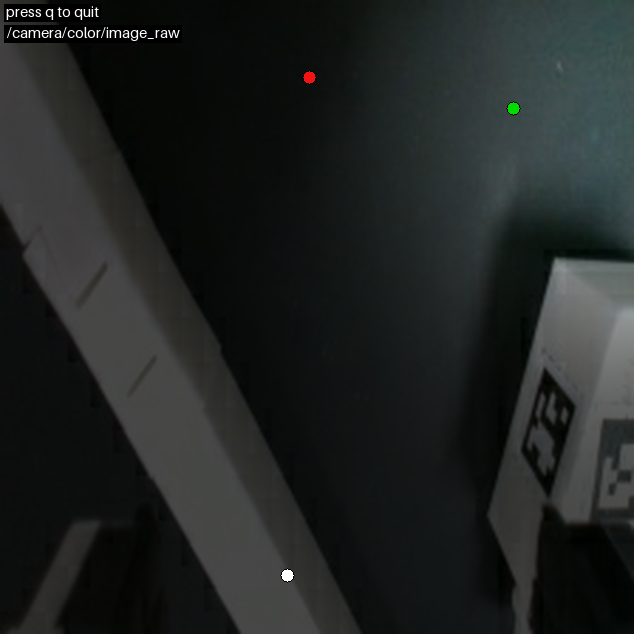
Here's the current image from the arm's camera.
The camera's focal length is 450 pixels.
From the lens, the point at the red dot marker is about 5.9 inches away.
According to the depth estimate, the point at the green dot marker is 6.1 inches from the camera.
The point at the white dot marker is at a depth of 5.9 inches.
